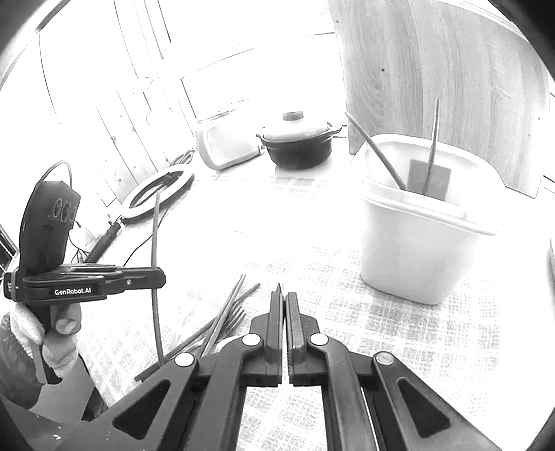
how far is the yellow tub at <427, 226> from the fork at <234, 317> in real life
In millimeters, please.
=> around 221 mm
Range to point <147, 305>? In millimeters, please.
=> around 285 mm
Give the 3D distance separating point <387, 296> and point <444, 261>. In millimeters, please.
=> around 96 mm
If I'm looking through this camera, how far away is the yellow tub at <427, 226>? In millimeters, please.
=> around 120 mm
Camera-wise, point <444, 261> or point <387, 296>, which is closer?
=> point <444, 261>
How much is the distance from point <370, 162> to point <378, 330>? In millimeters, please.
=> around 171 mm
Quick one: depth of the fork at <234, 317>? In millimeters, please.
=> around 241 mm
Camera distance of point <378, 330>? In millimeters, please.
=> around 194 mm
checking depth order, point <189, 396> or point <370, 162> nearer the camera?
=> point <189, 396>
